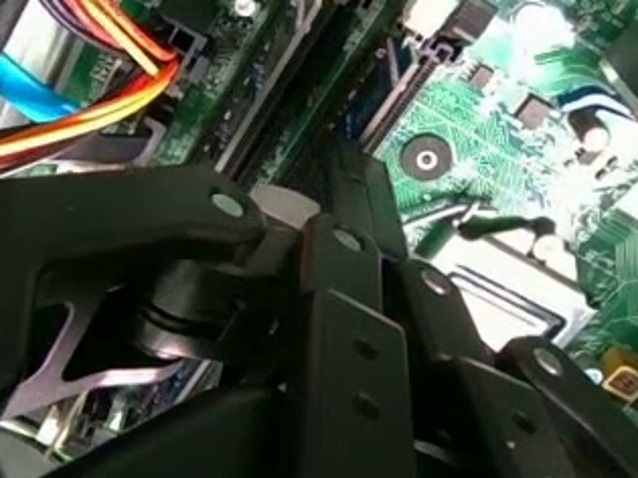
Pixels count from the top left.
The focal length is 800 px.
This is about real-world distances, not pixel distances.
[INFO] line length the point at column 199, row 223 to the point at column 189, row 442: 1.4 in
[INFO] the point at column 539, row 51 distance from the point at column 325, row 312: 4.1 in
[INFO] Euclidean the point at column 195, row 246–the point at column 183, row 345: 0.6 in
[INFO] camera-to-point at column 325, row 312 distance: 3.8 in
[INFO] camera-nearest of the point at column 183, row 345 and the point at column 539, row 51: The point at column 183, row 345
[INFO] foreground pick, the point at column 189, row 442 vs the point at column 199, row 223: The point at column 189, row 442
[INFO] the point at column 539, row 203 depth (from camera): 7.7 in
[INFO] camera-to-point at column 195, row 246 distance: 4.2 in
